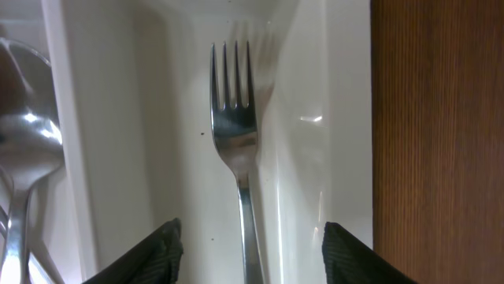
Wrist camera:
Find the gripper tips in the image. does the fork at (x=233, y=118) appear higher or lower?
The fork at (x=233, y=118) is higher in the image.
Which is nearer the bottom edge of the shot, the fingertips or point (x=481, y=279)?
Point (x=481, y=279) is closer to the bottom edge than the fingertips.
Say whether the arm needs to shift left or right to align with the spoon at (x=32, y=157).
Pretty sure it's left.
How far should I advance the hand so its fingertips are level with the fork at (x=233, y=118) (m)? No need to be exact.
Roughly 0.06 m.
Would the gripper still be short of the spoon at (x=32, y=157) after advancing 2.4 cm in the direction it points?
yes
